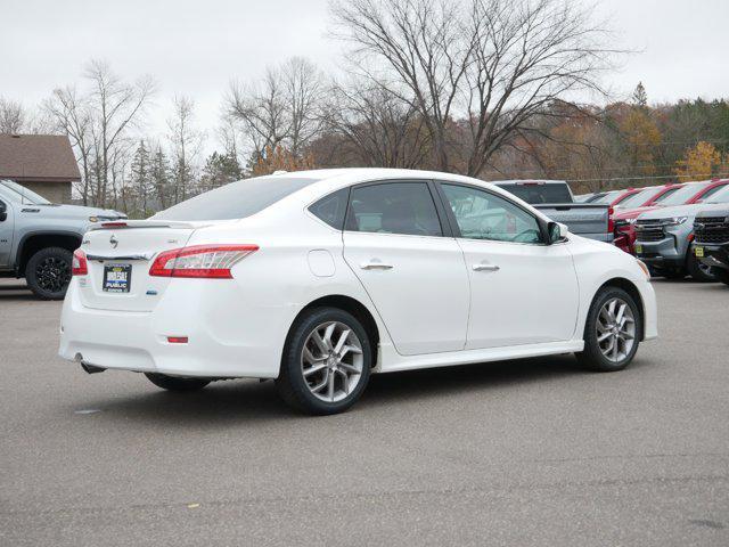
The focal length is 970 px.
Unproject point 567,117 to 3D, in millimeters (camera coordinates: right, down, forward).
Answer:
(8267, -6322, 39469)

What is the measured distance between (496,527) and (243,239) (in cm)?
261

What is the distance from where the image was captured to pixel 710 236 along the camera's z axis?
50.2 ft

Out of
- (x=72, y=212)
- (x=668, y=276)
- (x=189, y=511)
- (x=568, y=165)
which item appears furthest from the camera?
(x=568, y=165)

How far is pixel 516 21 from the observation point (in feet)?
128

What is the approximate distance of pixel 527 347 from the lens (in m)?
7.41

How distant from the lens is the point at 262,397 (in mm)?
7062

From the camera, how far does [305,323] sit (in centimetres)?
604

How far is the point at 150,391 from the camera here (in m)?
7.32

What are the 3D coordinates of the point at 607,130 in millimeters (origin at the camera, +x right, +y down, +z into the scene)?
(10365, -6093, 41375)

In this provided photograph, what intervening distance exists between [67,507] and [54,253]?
12.0 meters

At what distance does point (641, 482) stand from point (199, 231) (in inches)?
115

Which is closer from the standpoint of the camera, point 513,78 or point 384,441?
point 384,441

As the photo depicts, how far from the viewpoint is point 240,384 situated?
7.66 metres

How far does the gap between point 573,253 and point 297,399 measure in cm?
291

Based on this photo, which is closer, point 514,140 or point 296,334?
point 296,334

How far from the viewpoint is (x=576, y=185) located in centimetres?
6625

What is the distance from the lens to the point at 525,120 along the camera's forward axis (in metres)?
41.9

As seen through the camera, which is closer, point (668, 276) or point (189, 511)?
point (189, 511)

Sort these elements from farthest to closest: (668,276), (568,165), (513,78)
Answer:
(568,165) > (513,78) > (668,276)

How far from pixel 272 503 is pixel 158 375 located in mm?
2834

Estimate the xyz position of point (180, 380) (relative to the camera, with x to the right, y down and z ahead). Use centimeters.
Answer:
(-136, 79, 716)

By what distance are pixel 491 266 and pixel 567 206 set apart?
10492 millimetres
